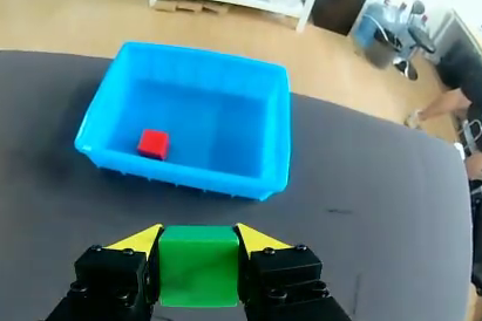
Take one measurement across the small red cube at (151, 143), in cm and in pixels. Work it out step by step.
True size ≈ 3.4 cm
Endpoints: (140, 141), (167, 147)
Size in pixels = sqrt((167 - 140)^2 + (147 - 141)^2) = 28 px
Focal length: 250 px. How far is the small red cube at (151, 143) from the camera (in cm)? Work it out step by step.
Distance = focal length * true size / size in pixels = 250 * 3.4 / 28 = 30.4 cm
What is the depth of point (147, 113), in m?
0.343
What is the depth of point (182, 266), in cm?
9.3
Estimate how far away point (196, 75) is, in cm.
34.3
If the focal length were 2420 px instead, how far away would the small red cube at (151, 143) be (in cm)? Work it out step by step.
Distance = focal length * true size / size in pixels = 2420 * 3.4 / 28 = 293.9 cm
